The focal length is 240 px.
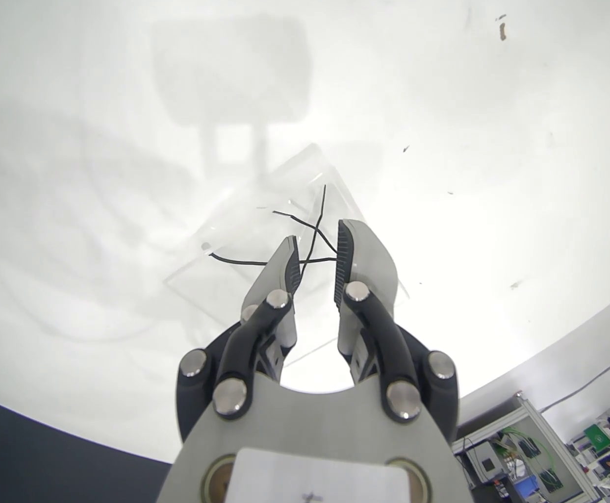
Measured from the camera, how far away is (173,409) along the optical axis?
251mm

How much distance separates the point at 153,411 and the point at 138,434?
67 mm

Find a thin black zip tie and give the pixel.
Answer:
(322, 206)

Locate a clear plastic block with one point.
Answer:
(247, 216)

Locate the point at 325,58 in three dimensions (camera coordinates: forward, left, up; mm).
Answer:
(102, -10, 92)

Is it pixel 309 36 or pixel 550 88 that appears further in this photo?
pixel 550 88

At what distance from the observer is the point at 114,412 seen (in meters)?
0.244

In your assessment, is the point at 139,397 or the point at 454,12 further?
the point at 139,397

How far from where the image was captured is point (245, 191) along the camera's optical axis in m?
0.133

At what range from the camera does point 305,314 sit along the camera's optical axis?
19.6 centimetres

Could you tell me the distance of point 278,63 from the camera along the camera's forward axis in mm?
101

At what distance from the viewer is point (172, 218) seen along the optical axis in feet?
0.448

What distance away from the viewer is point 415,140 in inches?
5.04

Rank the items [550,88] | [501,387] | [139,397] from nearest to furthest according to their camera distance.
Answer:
[550,88]
[139,397]
[501,387]

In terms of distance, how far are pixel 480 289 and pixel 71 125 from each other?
1.034 feet

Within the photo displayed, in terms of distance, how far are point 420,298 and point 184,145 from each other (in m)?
0.211

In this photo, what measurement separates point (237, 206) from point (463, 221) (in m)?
0.159

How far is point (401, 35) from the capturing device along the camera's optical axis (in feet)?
0.325

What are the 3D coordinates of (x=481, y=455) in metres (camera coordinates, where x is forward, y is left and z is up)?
(2.114, -1.707, -1.992)
